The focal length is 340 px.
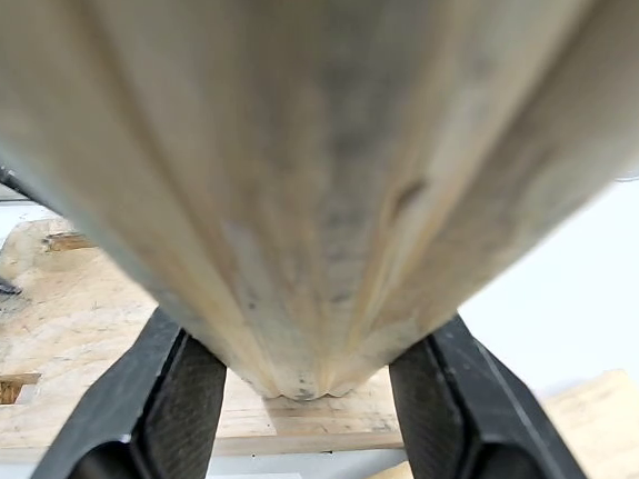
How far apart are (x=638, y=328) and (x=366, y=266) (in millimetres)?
150

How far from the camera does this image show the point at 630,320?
13.8 centimetres

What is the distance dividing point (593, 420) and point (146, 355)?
5.83 inches

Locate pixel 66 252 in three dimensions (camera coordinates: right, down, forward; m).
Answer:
(-0.138, 0.007, 0.181)

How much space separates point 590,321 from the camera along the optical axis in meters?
0.140

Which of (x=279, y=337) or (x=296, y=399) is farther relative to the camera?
(x=296, y=399)

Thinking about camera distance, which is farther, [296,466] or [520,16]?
[296,466]

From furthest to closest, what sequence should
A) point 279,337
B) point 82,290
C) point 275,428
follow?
point 82,290
point 275,428
point 279,337

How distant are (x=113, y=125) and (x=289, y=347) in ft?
0.154

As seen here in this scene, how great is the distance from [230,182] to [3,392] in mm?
158

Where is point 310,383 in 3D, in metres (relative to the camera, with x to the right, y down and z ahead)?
(-0.002, 0.040, 0.089)

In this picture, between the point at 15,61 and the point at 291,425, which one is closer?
the point at 15,61

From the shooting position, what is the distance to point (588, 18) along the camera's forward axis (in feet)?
0.107

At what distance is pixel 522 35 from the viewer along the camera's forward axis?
33 mm

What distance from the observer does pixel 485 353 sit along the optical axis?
0.062m

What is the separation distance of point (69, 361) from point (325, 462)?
11.0cm

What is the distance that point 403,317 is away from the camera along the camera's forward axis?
0.200ft

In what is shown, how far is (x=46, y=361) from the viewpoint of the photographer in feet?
0.433

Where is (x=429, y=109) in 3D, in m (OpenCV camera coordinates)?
(0.011, -0.013, 0.037)

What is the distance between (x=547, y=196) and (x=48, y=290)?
204 mm

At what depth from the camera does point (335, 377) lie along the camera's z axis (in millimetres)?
84

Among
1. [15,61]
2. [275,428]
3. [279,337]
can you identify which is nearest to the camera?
[15,61]

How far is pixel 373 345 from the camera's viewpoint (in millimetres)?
67
